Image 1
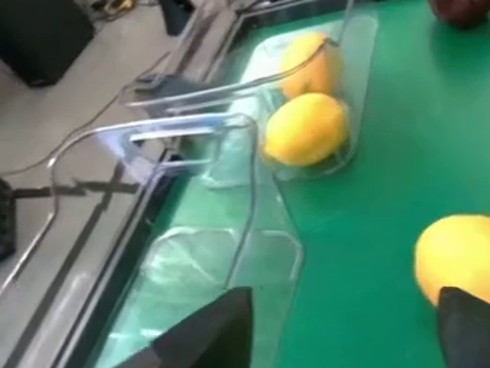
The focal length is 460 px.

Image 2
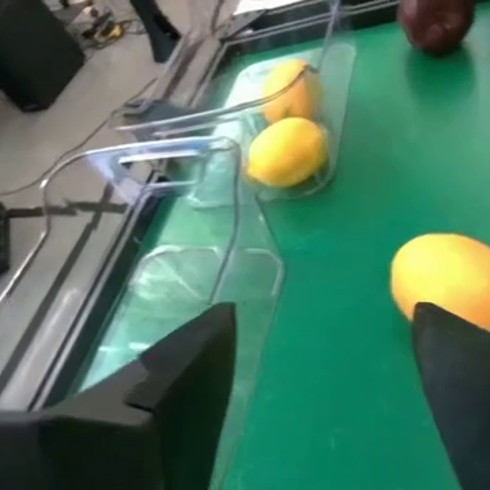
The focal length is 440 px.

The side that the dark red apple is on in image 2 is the right.
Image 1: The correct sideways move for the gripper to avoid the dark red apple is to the left.
